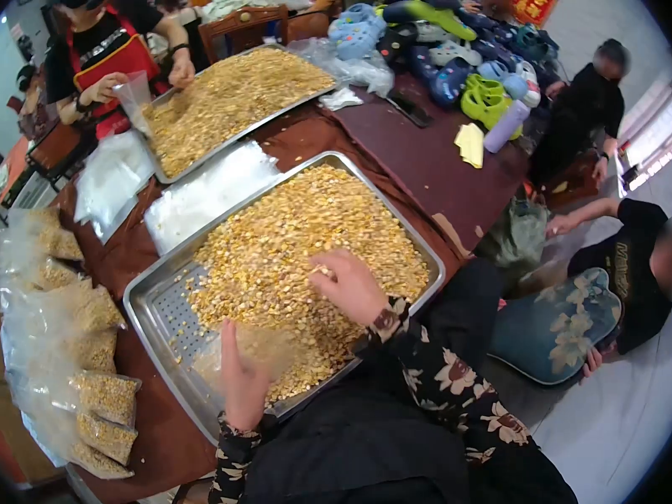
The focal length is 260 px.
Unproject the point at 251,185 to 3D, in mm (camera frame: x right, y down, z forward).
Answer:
(-191, -149, 550)

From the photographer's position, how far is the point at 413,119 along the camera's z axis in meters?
0.716

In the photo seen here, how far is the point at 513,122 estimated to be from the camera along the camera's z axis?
0.571 m

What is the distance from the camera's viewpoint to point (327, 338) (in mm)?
440

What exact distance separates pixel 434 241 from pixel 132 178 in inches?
30.88

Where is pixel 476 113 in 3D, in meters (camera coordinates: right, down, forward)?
(0.496, -0.472, 0.710)

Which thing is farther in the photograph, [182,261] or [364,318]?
[182,261]

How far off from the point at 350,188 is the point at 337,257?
231 mm

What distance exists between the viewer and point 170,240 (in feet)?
1.554

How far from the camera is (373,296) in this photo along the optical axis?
322 mm

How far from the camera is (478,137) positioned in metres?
0.732

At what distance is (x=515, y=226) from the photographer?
41.76 inches

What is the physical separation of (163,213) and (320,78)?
59.8 centimetres

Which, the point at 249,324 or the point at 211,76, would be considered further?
the point at 211,76

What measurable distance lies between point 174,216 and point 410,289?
52.9 centimetres

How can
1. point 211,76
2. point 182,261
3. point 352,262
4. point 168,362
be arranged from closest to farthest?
point 352,262, point 168,362, point 182,261, point 211,76

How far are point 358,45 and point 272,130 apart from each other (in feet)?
1.522

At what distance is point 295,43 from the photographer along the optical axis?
2.269 feet

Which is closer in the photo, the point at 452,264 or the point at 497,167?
the point at 452,264

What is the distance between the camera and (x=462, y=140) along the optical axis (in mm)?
711

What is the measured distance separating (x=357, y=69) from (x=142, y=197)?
75.3 cm

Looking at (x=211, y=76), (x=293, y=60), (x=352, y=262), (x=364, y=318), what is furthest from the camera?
(x=293, y=60)

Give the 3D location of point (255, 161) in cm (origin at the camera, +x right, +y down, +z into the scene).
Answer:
(-19.5, -21.8, 57.7)
